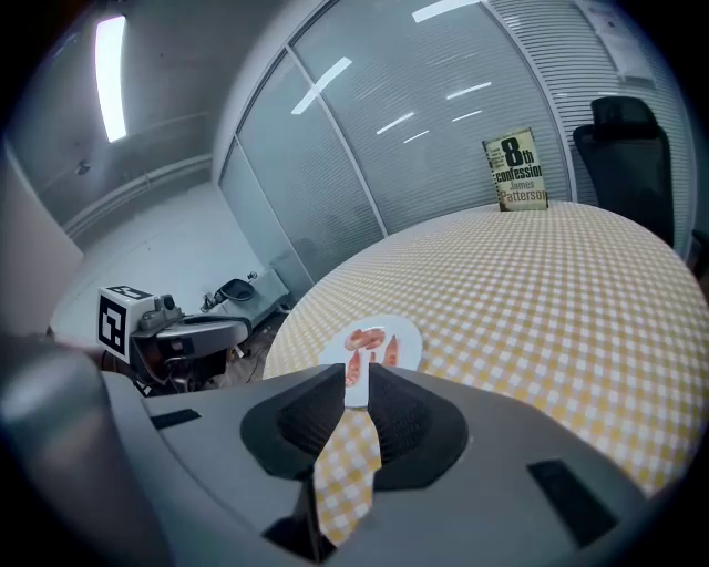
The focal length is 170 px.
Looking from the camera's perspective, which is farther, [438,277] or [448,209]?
[448,209]

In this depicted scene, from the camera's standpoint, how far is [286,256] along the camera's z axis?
1893 millimetres

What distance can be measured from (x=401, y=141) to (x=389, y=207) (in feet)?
1.267

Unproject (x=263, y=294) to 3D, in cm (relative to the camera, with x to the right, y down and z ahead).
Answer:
(-127.2, 16.4, 213.0)

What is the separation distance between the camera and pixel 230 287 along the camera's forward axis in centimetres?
183.8

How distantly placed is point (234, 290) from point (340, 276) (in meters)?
1.936

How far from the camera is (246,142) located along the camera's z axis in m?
1.218

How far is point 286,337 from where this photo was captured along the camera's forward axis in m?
0.376

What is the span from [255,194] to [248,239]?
2.886 feet

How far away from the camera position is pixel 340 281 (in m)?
0.553

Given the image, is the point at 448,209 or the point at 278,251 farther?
the point at 278,251

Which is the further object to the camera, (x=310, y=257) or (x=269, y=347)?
(x=269, y=347)

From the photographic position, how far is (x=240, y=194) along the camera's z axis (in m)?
1.731

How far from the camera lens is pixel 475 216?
528mm

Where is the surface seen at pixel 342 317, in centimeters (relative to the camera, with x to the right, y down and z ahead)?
(-2.7, 7.4, 34.7)

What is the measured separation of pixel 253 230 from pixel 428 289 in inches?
94.83

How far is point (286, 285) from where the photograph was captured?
2328 millimetres
